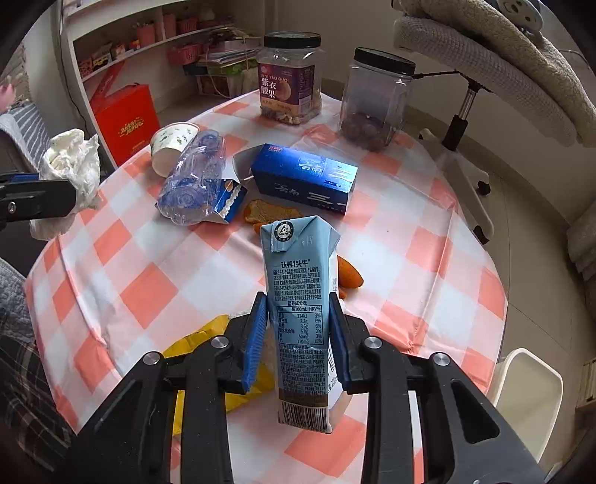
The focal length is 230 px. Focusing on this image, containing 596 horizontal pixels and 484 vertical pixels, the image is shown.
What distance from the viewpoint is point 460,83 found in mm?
669

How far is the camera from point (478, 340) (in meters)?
0.177

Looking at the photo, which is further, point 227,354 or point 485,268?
point 485,268

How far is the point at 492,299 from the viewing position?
20.3cm

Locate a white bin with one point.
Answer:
(533,395)

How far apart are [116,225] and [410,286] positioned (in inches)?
14.70

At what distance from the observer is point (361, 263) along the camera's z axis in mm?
228

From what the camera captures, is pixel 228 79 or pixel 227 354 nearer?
pixel 227 354

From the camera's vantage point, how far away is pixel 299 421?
3.77 inches

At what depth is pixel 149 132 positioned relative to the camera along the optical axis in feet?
2.483

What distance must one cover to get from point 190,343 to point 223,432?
141 mm

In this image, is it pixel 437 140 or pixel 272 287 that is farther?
pixel 437 140

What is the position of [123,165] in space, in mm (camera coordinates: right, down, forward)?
(-323, -143, 315)

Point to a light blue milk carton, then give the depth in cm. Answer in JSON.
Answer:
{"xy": [300, 298], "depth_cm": 10.7}

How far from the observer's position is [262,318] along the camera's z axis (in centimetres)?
10.4

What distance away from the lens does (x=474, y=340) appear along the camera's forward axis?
17.7 cm

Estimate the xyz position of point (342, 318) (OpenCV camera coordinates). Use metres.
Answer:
(0.019, 0.033, 0.095)

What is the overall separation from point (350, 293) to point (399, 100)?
0.903ft

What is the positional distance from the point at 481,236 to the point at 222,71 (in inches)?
52.67
